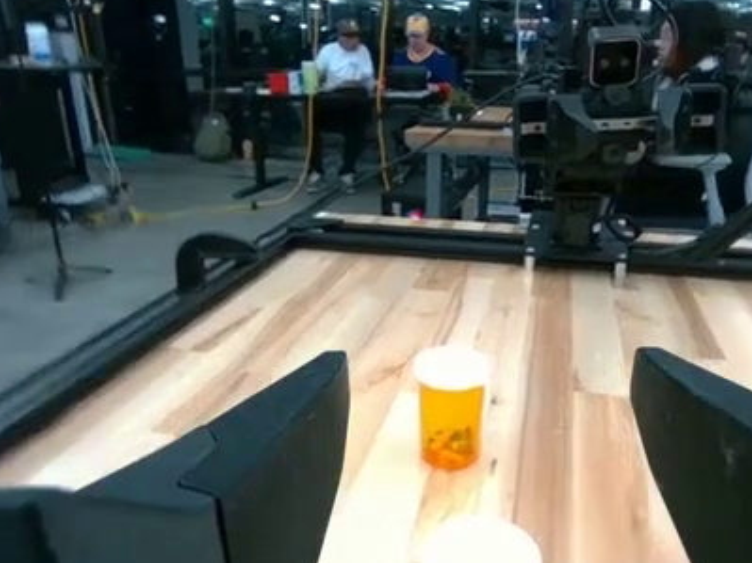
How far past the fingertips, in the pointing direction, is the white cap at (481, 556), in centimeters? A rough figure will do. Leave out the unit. 8
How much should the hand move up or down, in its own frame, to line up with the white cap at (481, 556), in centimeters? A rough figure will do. down by 13
